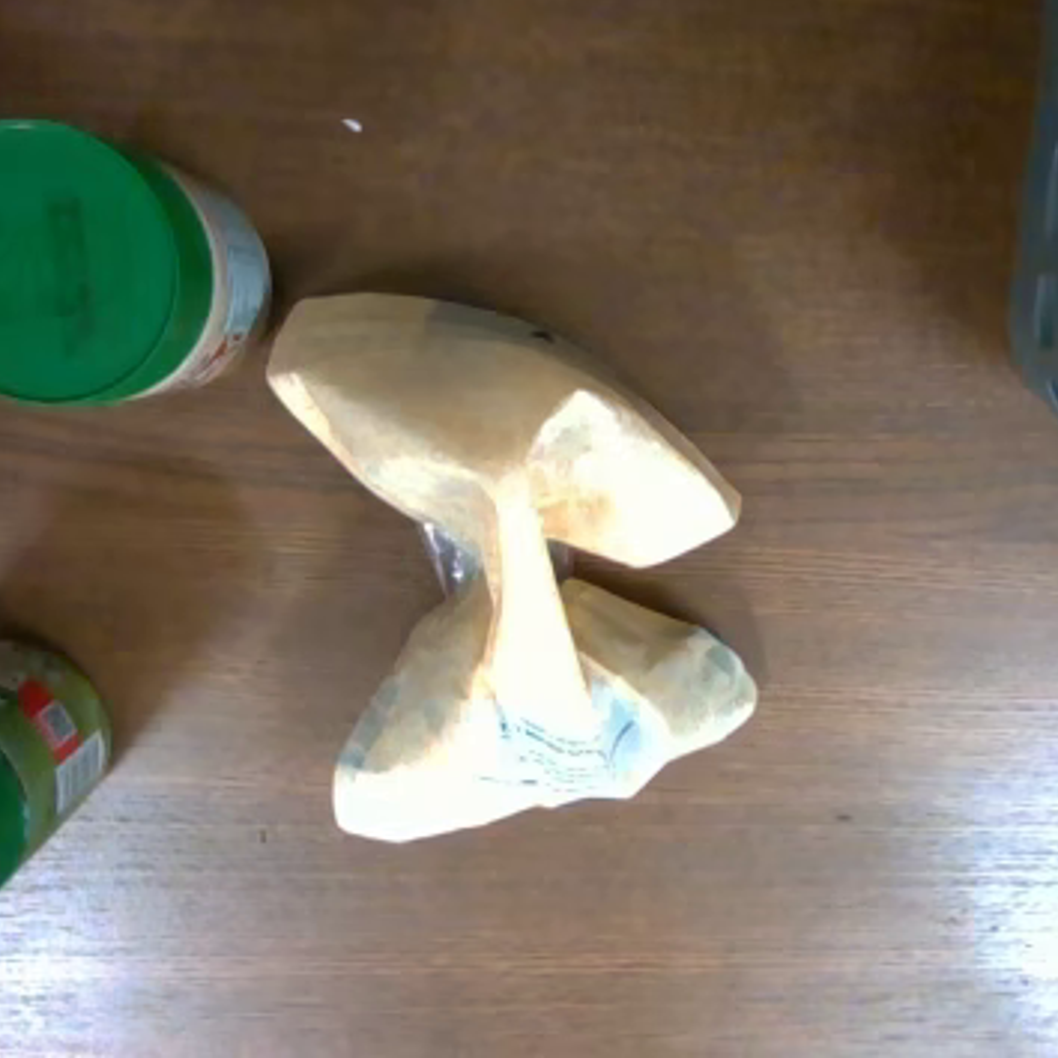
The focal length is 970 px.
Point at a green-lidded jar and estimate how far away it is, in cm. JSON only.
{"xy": [70, 267], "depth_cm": 22.7}
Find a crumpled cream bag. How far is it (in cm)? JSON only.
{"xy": [518, 566], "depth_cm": 25.6}
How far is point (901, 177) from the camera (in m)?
0.31
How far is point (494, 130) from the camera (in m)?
0.30
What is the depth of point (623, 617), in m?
0.31
